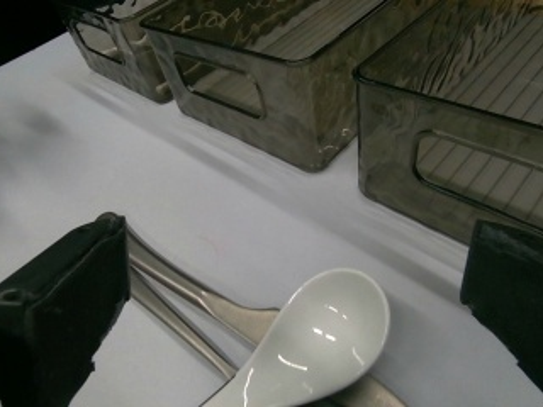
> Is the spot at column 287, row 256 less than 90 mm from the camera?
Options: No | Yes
No
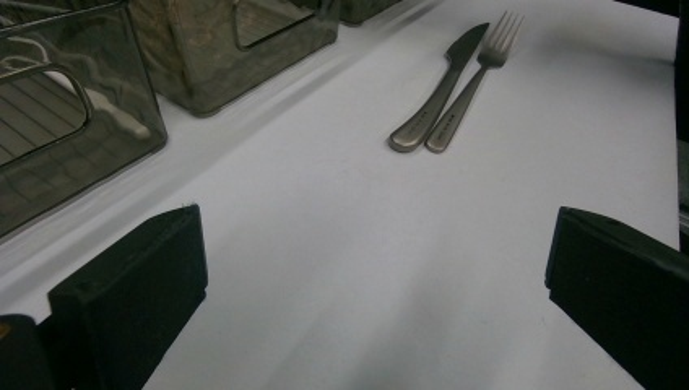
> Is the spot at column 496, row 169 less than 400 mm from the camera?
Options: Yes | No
Yes
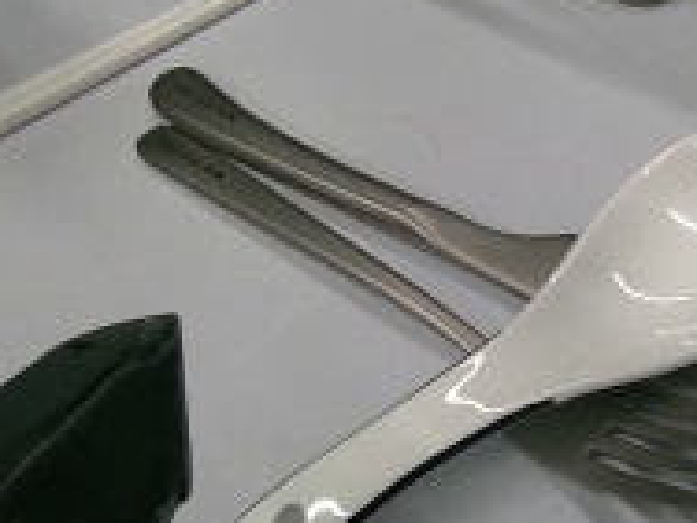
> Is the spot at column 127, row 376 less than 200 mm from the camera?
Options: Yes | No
Yes
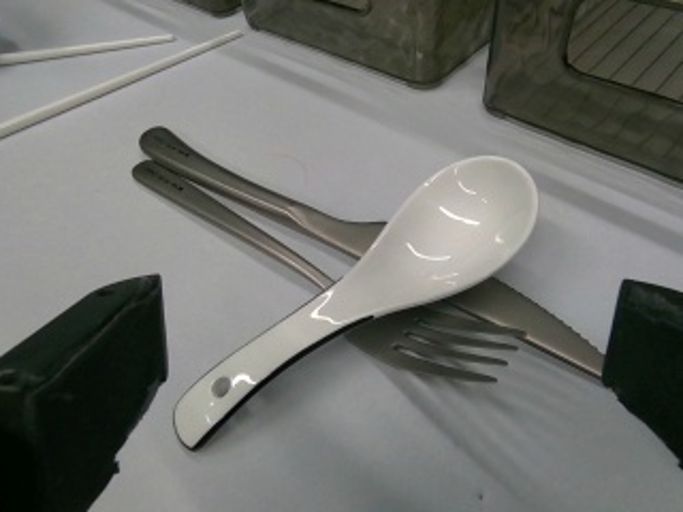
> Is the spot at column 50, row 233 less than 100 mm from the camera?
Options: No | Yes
No
